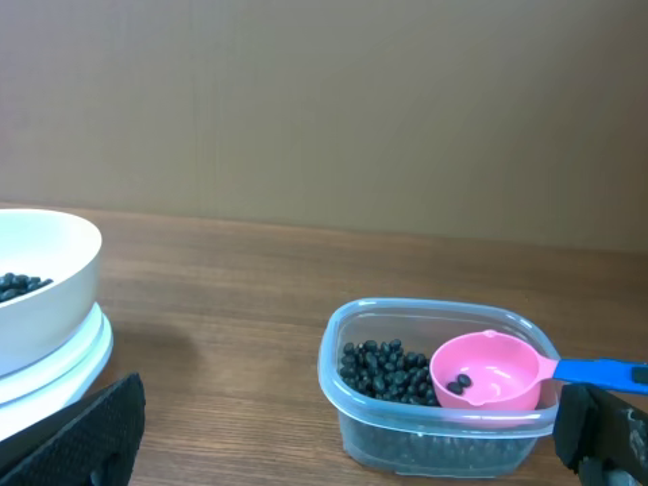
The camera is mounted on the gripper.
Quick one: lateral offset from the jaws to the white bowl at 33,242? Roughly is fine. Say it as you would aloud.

left by twenty-eight centimetres

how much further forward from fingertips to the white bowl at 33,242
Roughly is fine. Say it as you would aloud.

twenty-six centimetres

